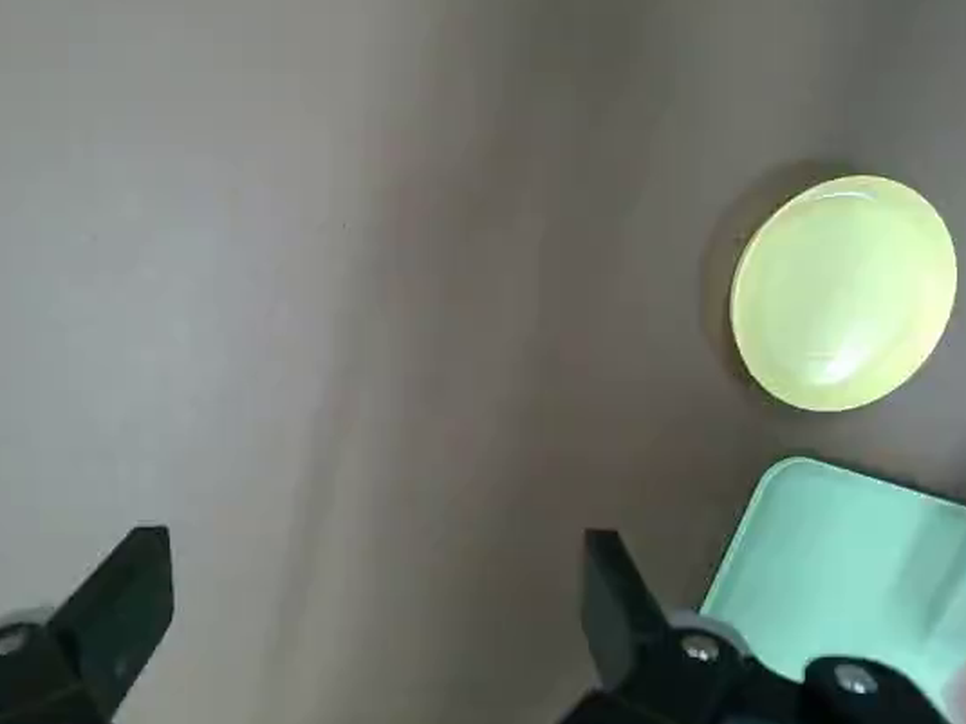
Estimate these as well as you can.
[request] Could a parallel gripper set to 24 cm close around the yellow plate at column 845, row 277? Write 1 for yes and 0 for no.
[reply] 1
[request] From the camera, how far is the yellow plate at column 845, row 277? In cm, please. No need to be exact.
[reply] 55 cm or so.
